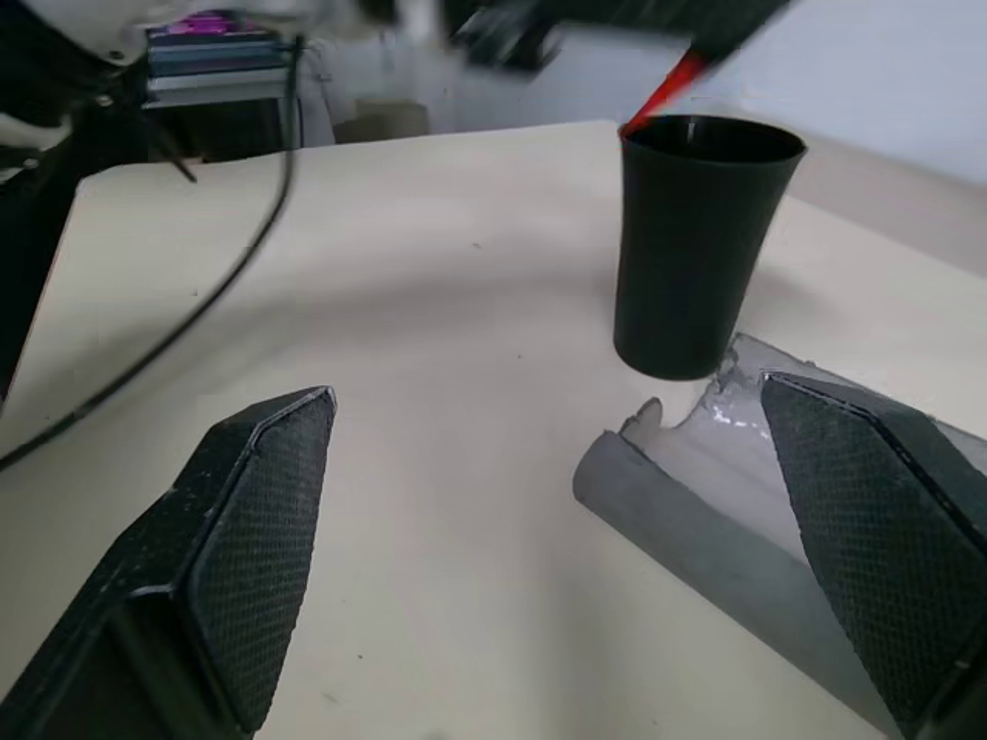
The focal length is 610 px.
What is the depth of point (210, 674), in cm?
6.0
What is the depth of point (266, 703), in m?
0.07
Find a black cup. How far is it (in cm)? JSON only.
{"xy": [683, 270], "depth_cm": 27.4}
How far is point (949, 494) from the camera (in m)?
0.06
